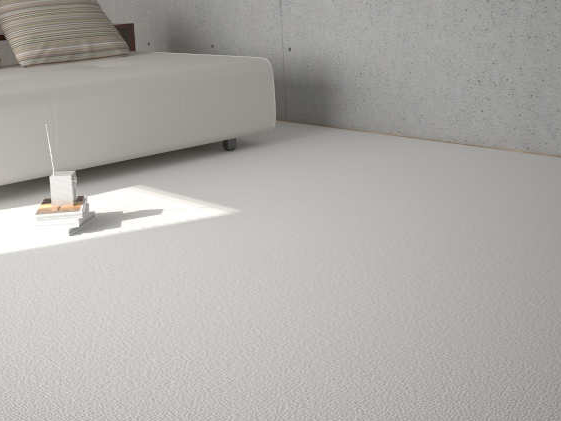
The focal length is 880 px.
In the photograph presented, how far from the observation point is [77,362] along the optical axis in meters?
2.43

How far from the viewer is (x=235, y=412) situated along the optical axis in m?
2.13

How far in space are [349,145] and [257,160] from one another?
610mm

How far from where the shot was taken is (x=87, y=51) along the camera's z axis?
18.4ft

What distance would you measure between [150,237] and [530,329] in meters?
1.58

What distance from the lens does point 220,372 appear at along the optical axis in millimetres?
2337

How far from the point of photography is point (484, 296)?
277 cm

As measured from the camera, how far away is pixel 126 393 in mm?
2246

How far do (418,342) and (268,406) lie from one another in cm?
51

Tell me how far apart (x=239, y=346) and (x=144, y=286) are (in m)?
0.61

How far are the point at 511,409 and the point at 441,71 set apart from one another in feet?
10.5

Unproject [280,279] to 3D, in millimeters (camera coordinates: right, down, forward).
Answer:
(-1, 223, 2990)

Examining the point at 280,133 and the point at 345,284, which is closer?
the point at 345,284

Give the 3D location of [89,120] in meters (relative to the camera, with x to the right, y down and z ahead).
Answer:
(-0.96, -0.45, 4.39)

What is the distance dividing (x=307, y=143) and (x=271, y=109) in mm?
299

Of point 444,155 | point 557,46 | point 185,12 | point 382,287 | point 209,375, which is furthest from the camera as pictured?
point 185,12

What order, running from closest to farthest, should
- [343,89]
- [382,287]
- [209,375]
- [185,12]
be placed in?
[209,375] < [382,287] < [343,89] < [185,12]

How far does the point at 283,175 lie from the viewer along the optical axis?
448 cm

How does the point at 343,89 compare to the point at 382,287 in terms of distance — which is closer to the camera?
the point at 382,287

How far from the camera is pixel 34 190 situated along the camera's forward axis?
14.5ft

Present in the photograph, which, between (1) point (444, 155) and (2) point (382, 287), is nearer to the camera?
(2) point (382, 287)

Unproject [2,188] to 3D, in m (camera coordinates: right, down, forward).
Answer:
(-1.41, -0.11, 4.49)

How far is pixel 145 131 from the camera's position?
15.2 feet
